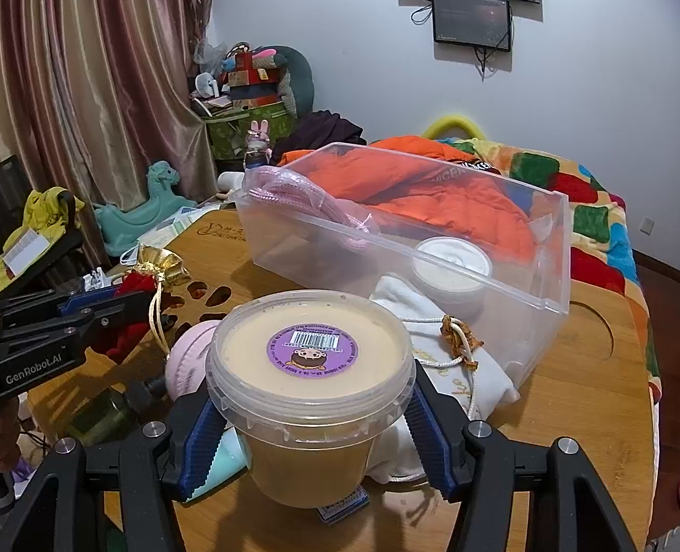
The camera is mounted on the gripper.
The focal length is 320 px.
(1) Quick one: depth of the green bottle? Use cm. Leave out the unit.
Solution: 14.6
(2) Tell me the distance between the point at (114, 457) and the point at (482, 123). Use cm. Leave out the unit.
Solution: 185.2
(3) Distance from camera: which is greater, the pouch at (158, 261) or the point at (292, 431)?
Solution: pouch at (158, 261)
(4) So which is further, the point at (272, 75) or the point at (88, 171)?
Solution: point at (272, 75)
